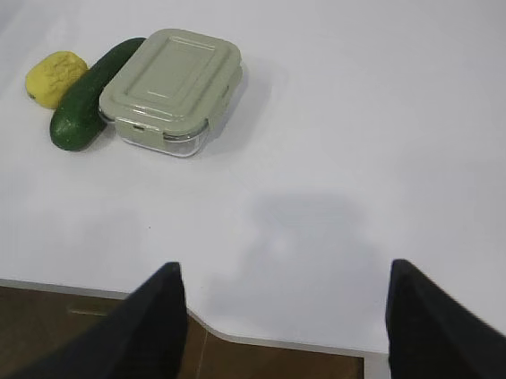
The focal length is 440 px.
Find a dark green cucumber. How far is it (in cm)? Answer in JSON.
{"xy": [90, 94], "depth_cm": 41.5}
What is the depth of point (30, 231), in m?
0.371
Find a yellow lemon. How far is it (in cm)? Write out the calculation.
Position in the image: (56, 75)
Edges: (34, 99), (73, 52)
Size in pixels = √((73 − 34)² + (99 − 52)²) = 61 px
Physical size ≈ 6.2 cm
Depth = focal length × physical size / size in pixels = 440 × 6.2 / 61 = 44.7 cm
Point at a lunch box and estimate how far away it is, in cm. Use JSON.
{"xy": [172, 88], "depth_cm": 39.7}
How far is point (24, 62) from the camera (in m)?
0.496
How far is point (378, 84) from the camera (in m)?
0.504
